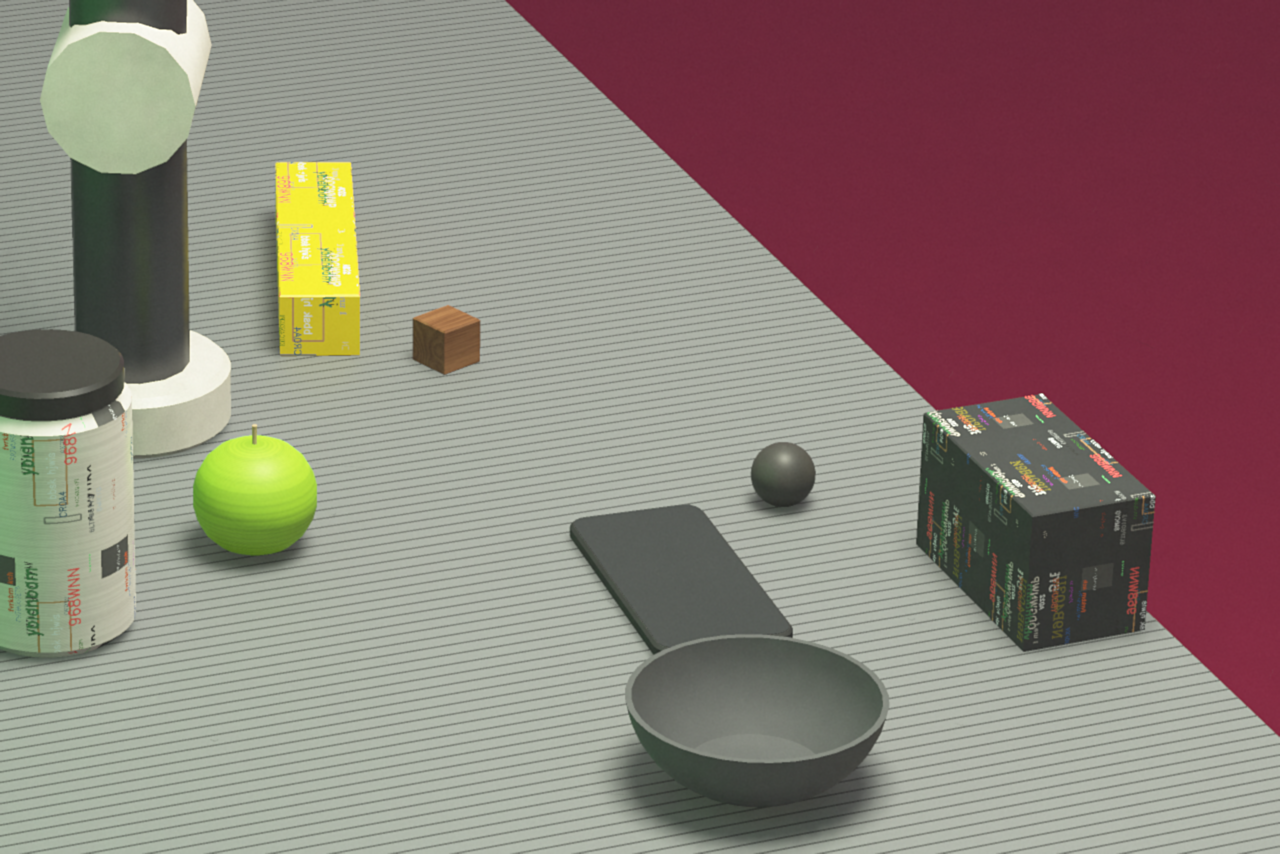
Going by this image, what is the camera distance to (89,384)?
2334 millimetres

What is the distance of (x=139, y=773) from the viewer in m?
2.288

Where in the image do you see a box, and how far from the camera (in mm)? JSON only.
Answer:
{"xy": [317, 260], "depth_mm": 2731}

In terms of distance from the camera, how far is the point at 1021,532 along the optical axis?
2.398 meters

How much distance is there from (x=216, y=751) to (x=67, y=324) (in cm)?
49.0

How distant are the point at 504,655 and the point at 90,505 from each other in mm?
216

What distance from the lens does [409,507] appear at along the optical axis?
254.2 cm

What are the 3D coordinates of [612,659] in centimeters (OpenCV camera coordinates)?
(-1.3, 11.4, 240.0)

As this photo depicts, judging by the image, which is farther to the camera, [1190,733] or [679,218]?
[679,218]

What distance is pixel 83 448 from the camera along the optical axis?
7.669 ft

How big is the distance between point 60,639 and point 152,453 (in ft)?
0.737

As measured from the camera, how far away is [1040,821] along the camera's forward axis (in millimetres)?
2270

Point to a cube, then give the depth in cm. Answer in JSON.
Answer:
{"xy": [446, 339], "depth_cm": 267.8}

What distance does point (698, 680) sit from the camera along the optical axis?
2.329m

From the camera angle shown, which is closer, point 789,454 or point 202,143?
point 789,454

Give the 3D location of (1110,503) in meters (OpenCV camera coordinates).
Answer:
(0.230, 0.037, 2.400)

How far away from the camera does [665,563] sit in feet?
8.121

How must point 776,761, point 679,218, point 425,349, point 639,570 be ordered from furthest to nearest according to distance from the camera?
point 679,218 > point 425,349 > point 639,570 > point 776,761

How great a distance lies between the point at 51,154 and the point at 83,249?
0.401 m
